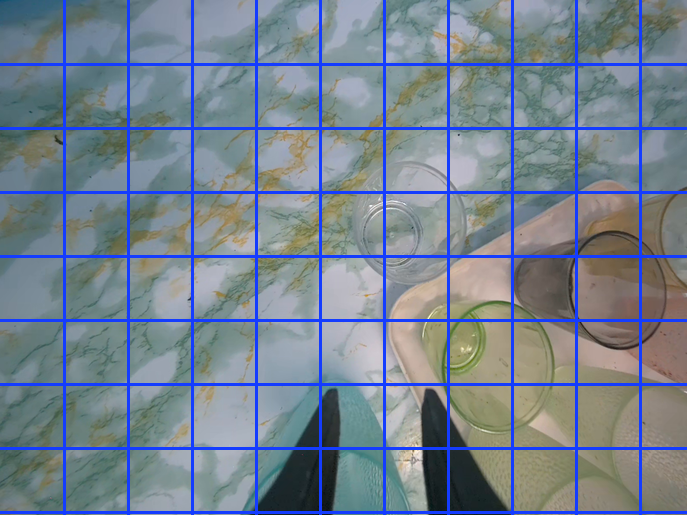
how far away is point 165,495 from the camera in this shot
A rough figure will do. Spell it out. twenty-five centimetres
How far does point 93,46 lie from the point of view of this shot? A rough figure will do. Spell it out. twenty-six centimetres
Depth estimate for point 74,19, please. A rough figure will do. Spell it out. twenty-six centimetres
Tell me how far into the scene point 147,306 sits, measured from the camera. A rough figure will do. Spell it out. twenty-five centimetres
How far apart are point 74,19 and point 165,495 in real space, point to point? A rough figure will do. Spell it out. thirty-six centimetres
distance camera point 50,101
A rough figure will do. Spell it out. twenty-six centimetres
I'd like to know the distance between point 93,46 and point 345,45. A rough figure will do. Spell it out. twenty-one centimetres
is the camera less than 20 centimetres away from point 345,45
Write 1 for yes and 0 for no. 0
